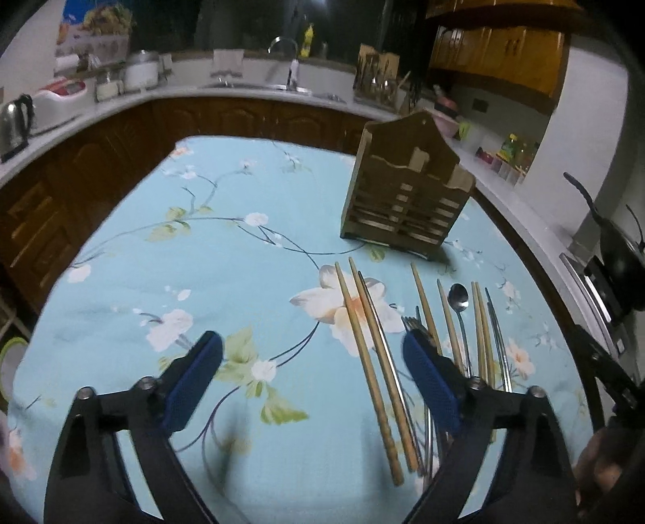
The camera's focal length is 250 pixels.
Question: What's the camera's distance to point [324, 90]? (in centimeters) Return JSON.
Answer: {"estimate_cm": 139.8}

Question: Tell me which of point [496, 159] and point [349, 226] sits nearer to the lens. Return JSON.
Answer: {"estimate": "point [349, 226]"}

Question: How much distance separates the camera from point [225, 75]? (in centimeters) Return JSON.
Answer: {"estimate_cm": 128.7}

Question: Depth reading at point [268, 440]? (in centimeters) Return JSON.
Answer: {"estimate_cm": 14.1}

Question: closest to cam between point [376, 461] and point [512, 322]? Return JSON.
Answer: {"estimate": "point [376, 461]"}

